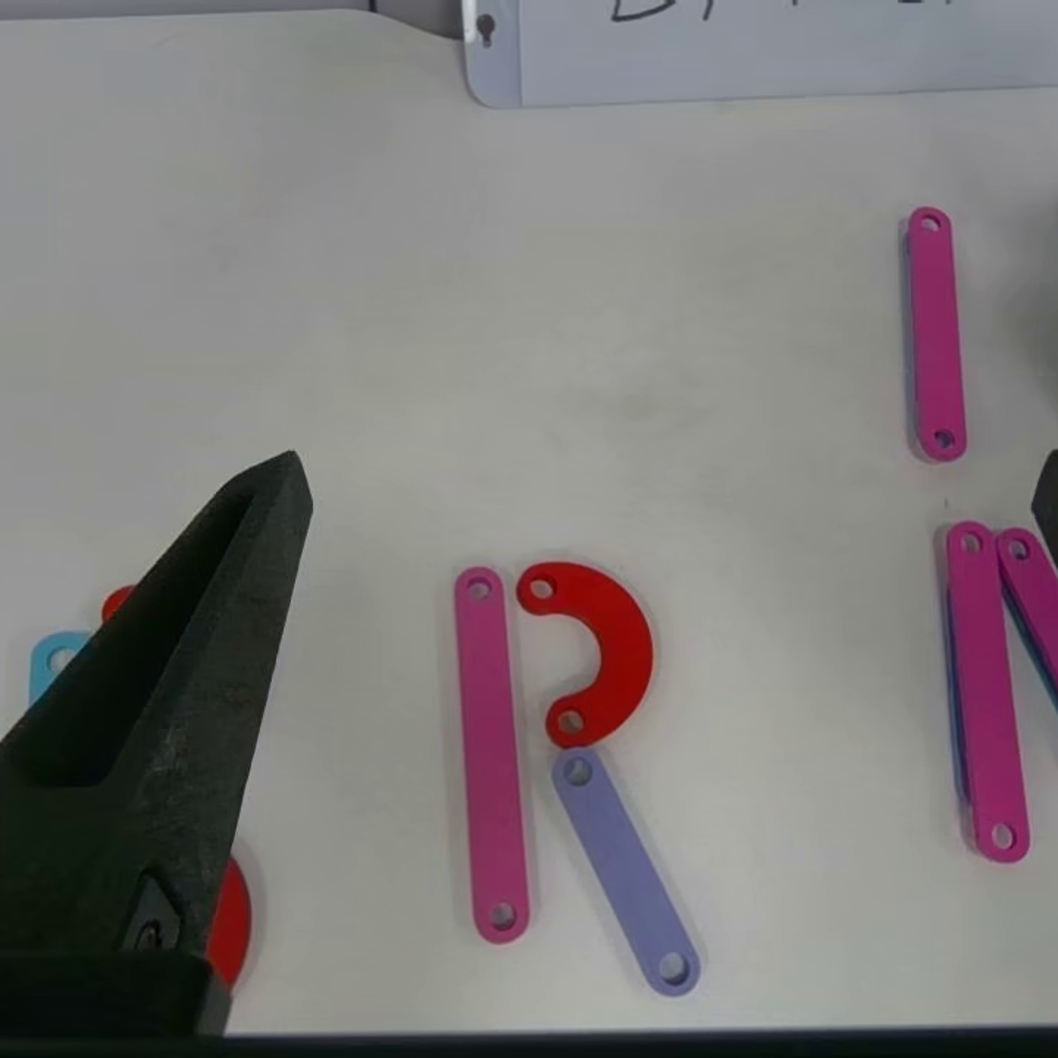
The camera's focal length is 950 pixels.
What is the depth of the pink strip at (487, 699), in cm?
32.5
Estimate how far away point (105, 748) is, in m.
0.080
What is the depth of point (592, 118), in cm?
46.1
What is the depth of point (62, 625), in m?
0.334
